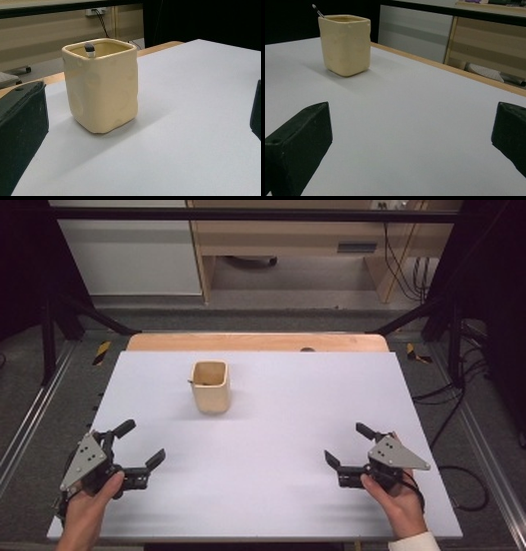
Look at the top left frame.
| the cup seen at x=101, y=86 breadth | 9.7 cm |
